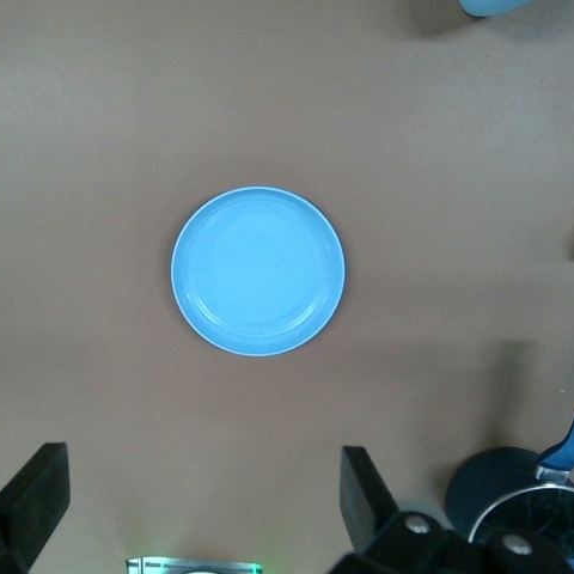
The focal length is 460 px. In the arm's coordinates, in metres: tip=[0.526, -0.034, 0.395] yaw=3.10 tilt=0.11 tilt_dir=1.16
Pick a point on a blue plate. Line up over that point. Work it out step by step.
Blue plate: pixel (258, 270)
Going straight down, the gripper lands at: (240, 266)
Error right in the image ≈ 0.021 m
Error up in the image ≈ -0.005 m
Image right, in the arm's axes = (cos(yaw), sin(yaw)) = (cos(3.10), sin(3.10)) = (-0.999, 0.042)
Image up, in the arm's axes = (-sin(yaw), cos(yaw)) = (-0.042, -0.999)
Move = error right × image right + error up × image up = 0.021 × (-0.999, 0.042) + (-0.005) × (-0.042, -0.999) = (-0.021, 0.006) m
Target = tip + move = (0.526, -0.034) + (-0.021, 0.006) = (0.505, -0.028) m
Length of the move = √((-0.021)² + 0.006²) = 0.022 m
Lined up before the move (within 0.02 m)? 0.022 ≥ 0.02, so no
